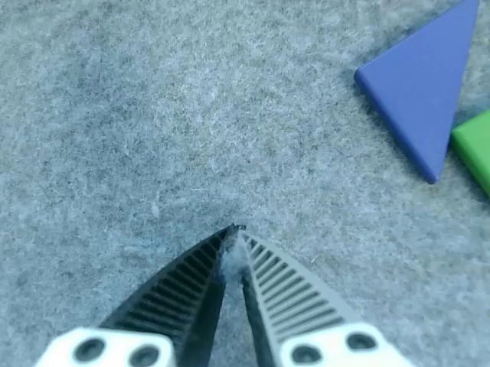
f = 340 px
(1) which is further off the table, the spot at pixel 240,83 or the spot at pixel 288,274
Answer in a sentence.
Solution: The spot at pixel 288,274 is higher.
